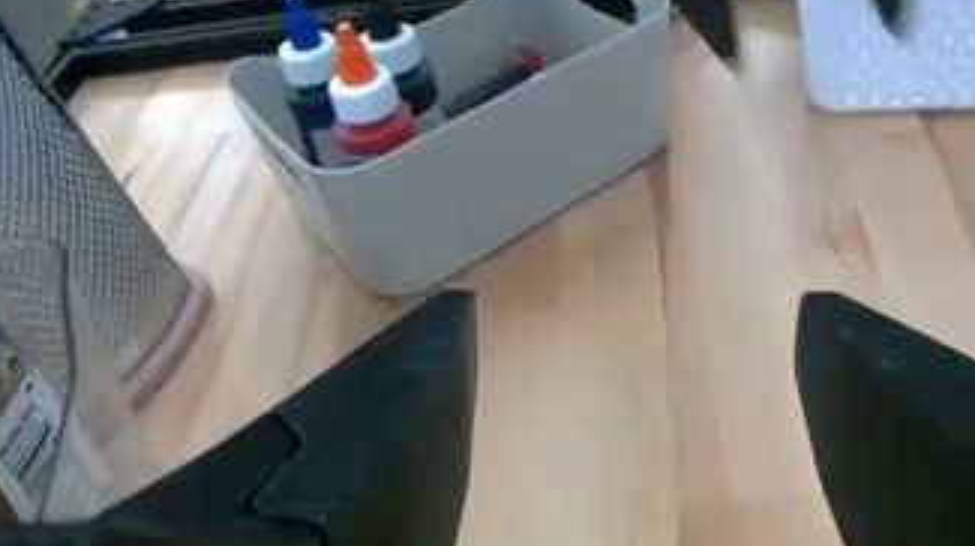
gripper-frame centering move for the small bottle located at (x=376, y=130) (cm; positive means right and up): -8.6, -6.7
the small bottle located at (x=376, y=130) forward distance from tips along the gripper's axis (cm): 29.4
